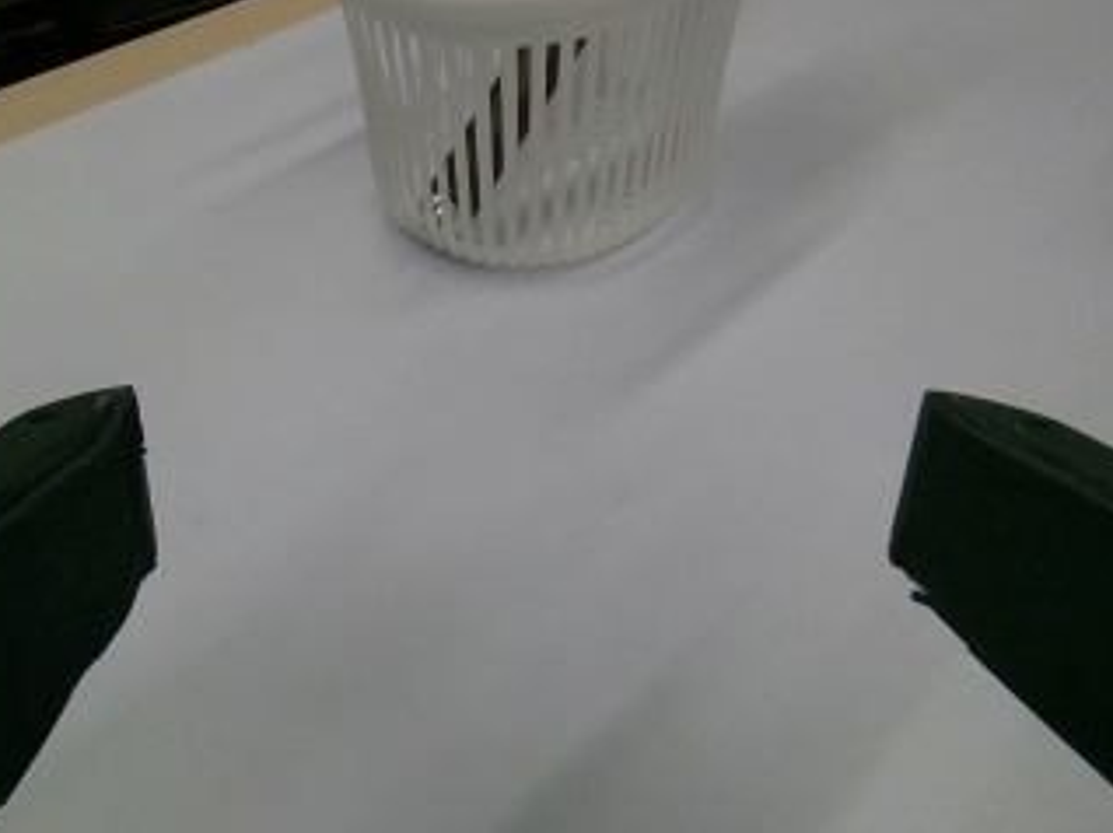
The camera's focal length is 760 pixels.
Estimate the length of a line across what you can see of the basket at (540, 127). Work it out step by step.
Actual span ≈ 11.4 cm
Edge pixels: (369, 131), (712, 131)
Apparent span = 712 - 369 = 343 px
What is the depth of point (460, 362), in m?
0.231
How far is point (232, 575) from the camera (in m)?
0.188
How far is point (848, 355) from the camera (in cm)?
22.7
